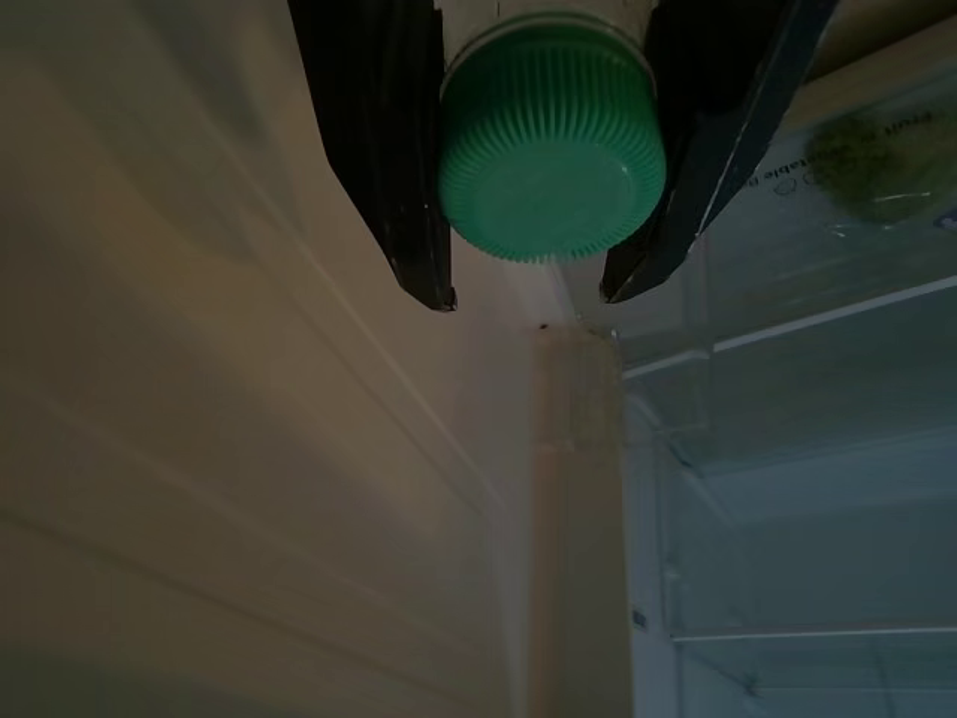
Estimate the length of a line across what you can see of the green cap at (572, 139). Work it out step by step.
Actual size ≈ 2.6 cm
Edges: (441, 139), (660, 139)
Apparent size = 660 − 441 = 219 px
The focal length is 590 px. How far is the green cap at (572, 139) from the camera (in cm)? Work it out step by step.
Distance from the camera = focal length × actual size ÷ apparent size = 590 × 2.6 ÷ 219 = 7.0 cm
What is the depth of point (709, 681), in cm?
53.3
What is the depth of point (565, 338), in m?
0.453
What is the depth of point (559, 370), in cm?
44.0
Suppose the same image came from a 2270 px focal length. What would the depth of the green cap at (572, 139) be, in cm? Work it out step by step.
Distance from the camera = focal length × actual size ÷ apparent size = 2270 × 2.6 ÷ 219 = 26.9 cm
